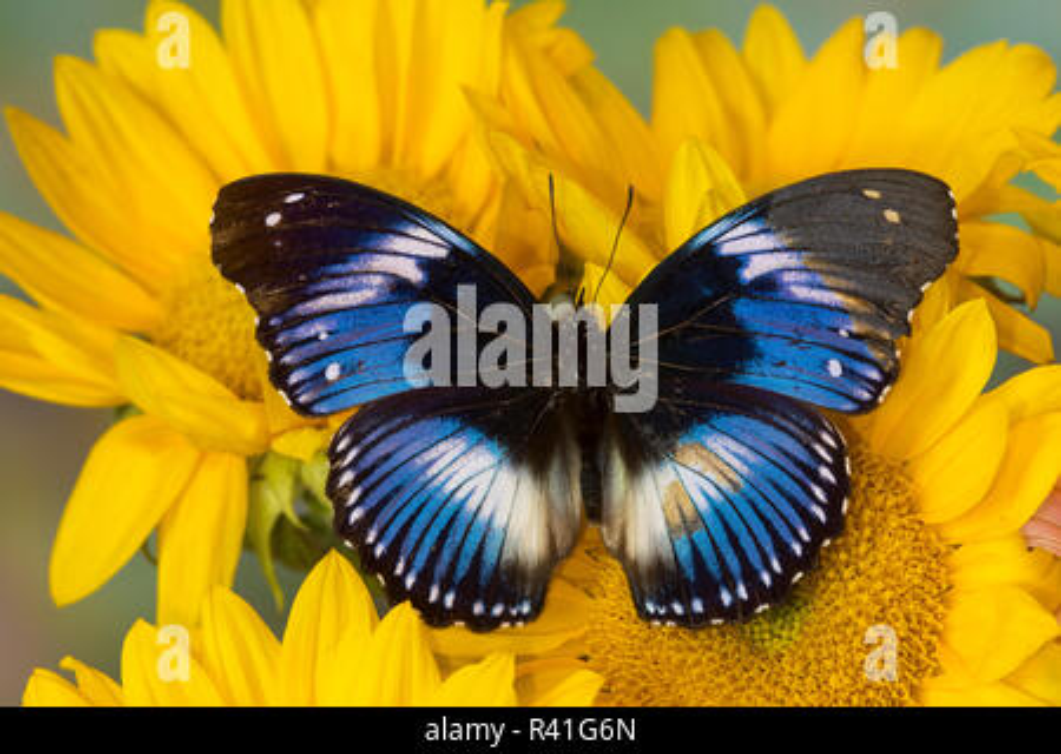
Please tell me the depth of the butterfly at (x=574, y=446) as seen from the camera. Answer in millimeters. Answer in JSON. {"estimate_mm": 303}
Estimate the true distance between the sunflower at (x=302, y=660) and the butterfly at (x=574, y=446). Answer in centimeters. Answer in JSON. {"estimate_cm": 4.4}
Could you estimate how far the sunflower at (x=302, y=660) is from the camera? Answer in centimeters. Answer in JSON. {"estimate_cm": 31.1}
